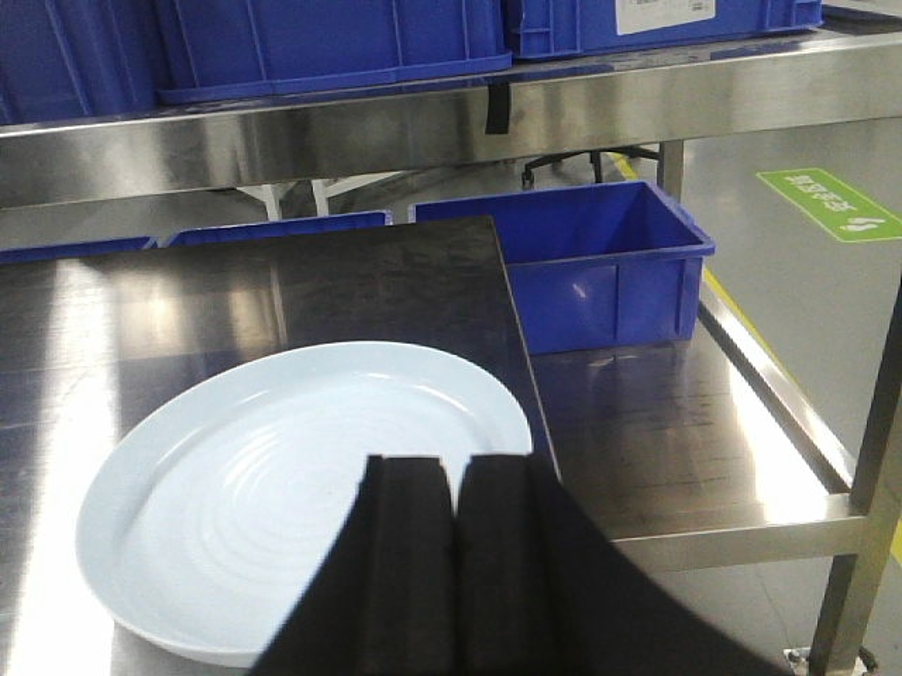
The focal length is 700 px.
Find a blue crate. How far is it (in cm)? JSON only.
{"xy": [602, 259], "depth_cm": 102.6}
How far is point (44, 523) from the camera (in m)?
0.31
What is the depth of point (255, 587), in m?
0.26
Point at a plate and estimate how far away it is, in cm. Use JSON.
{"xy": [212, 520], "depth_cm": 29.1}
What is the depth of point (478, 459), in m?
0.11
